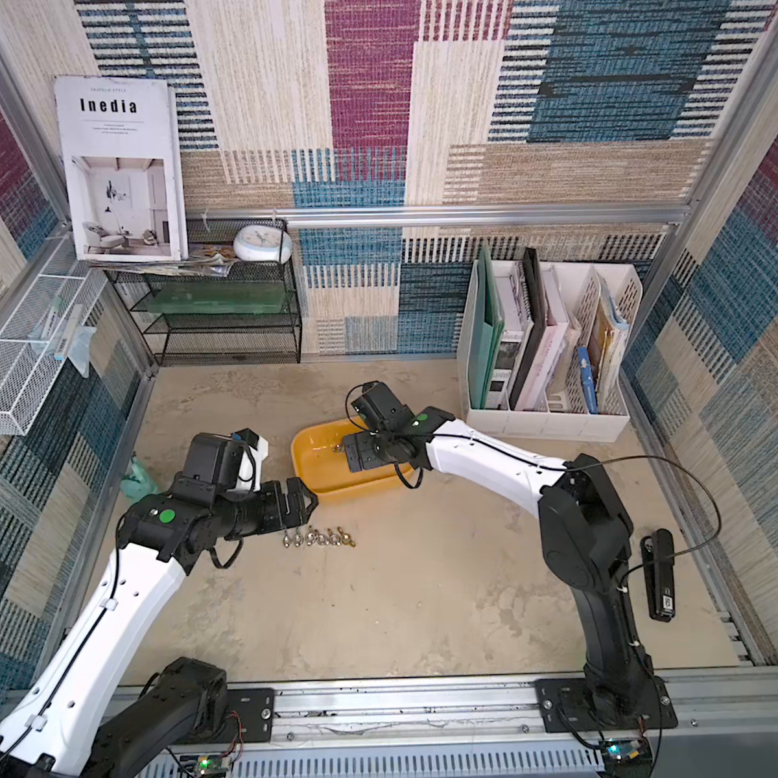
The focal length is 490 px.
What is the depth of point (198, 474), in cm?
56.1
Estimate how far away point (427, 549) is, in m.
0.915
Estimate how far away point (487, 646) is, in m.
0.816
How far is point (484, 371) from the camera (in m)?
0.930
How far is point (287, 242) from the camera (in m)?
0.918
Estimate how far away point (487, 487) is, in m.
0.621
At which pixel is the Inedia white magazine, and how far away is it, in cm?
(128, 201), 80.0 cm
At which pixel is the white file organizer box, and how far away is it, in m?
(553, 345), 0.958 m
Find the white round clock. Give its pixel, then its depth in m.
(251, 241), 0.918 m
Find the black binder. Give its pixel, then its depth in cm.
(530, 257), 97.2 cm
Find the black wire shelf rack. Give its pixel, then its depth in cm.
(181, 307), 95.1 cm
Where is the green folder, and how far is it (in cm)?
(487, 335), 85.6 cm
